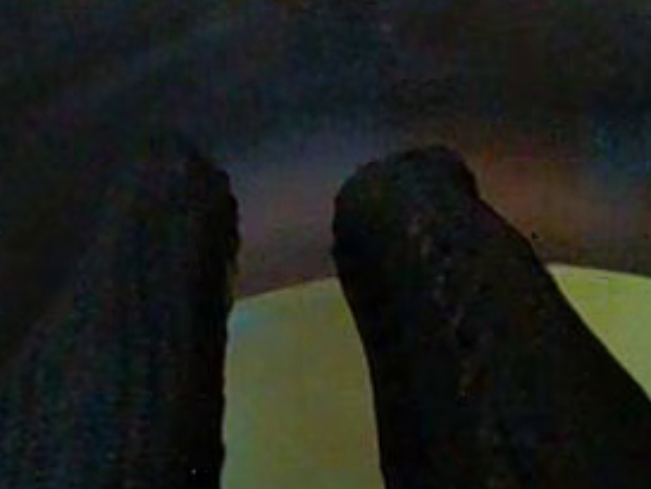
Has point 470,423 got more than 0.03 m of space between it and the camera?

Yes.

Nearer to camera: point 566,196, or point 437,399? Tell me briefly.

The closer one is point 437,399.

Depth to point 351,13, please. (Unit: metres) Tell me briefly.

I'd estimate 0.287 m.

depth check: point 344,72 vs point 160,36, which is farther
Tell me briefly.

It's point 344,72.

